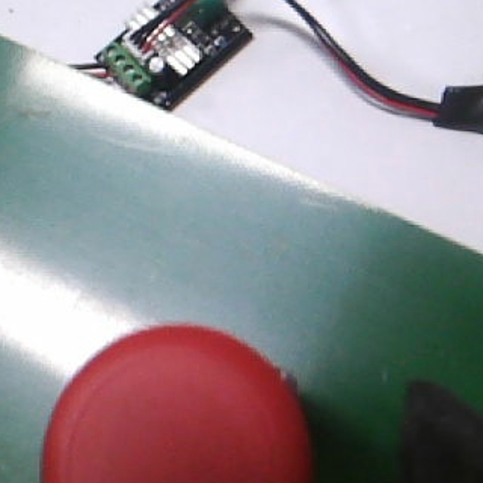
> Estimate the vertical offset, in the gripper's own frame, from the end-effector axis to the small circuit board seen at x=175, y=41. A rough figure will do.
5 centimeters up
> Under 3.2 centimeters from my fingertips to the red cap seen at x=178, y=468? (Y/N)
Y
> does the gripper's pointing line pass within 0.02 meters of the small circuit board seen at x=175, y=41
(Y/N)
N
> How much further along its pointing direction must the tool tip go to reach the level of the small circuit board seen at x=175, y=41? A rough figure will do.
Approximately 18 centimeters
